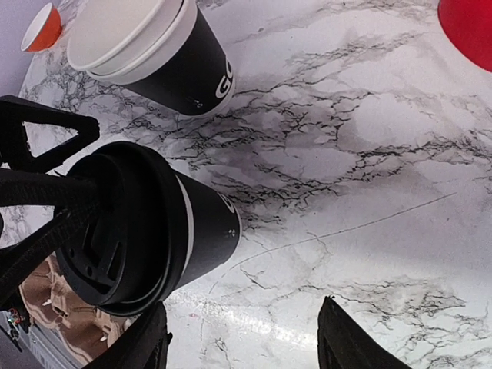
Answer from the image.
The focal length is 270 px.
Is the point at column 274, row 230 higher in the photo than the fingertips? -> Yes.
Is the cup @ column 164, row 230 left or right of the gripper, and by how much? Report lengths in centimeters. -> About 3.2 cm left, I think.
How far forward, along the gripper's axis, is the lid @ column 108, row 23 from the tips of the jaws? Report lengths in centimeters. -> Approx. 9.1 cm.
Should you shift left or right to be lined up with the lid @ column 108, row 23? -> Left, that's it.
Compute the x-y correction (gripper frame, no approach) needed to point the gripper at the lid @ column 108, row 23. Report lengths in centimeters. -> It's 7.8 cm left and 11.7 cm up.
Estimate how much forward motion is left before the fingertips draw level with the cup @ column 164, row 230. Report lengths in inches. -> About 1.0 in along the axis.
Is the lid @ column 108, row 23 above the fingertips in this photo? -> Yes.
